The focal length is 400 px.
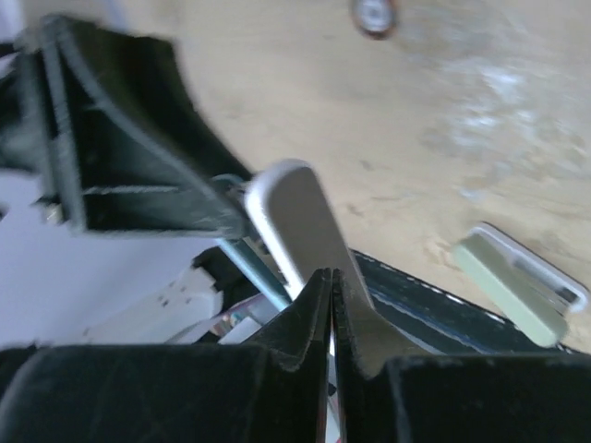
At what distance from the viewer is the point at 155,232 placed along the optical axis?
0.667ft

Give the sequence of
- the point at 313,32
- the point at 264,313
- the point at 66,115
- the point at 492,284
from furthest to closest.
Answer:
1. the point at 264,313
2. the point at 313,32
3. the point at 492,284
4. the point at 66,115

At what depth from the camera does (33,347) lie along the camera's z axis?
0.45 meters

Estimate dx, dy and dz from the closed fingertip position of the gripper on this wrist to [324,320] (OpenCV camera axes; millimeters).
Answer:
(-5, -5, -52)

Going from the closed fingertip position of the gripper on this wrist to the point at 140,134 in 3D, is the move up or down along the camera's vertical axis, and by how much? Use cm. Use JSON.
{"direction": "up", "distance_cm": 6.8}

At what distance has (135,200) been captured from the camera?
0.665 ft

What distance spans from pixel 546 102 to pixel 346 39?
0.17 metres

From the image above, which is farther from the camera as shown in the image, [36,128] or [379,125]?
[379,125]

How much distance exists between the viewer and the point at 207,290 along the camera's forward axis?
0.54 m

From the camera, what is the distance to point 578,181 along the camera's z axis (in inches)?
9.89

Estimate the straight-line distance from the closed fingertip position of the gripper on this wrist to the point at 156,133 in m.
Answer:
0.11

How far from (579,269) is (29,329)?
817mm

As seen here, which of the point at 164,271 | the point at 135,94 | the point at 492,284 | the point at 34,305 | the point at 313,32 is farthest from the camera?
the point at 164,271

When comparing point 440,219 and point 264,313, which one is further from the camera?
point 264,313

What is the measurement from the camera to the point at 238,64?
469 millimetres

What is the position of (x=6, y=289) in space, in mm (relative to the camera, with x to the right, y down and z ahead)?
(-461, 109, 682)

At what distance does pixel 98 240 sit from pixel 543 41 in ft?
2.44

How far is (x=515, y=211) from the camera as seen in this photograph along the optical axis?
0.30 m

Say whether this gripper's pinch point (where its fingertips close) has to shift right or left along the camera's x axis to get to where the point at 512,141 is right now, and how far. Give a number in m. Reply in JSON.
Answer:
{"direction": "right", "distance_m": 0.142}

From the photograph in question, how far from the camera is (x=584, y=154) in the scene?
238 mm

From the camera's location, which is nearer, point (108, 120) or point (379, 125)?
point (108, 120)

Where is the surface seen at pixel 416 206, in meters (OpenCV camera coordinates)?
(0.119, -0.015, 0.384)

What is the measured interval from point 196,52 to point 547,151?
42.9cm

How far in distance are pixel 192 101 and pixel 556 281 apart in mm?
298

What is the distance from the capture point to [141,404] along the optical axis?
1.26 inches

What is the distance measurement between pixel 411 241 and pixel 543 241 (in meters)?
0.14

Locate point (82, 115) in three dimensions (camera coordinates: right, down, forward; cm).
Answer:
(-9.7, -4.9, 19.4)
